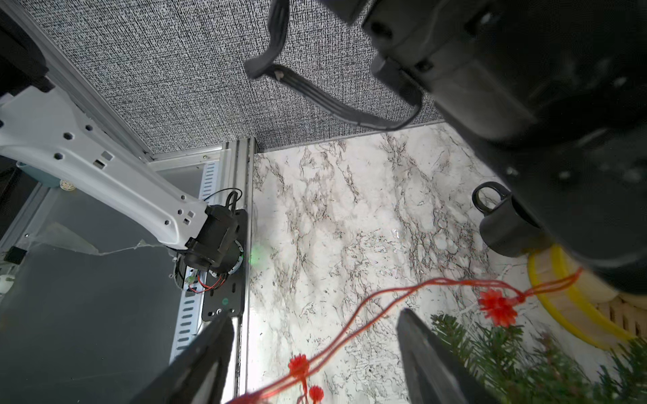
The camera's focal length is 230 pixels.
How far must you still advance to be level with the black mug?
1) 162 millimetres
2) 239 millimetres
2
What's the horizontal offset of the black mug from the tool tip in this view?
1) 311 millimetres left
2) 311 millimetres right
2
